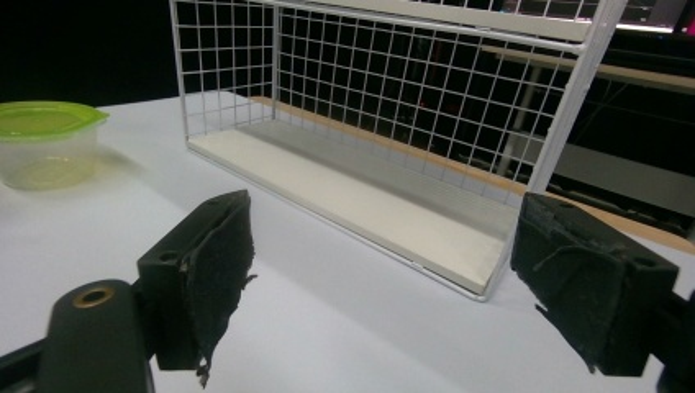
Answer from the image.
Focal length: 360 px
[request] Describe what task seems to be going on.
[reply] The open gripper seems to be facing a wire rack on a table, perhaps to put something on it or take something off it.
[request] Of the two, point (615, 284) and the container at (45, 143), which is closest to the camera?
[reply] point (615, 284)
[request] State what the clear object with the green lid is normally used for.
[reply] Storing food
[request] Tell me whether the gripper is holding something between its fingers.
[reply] No, there is nothing between the gripper's fingers.
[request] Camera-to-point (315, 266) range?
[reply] approx. 29.6 centimetres
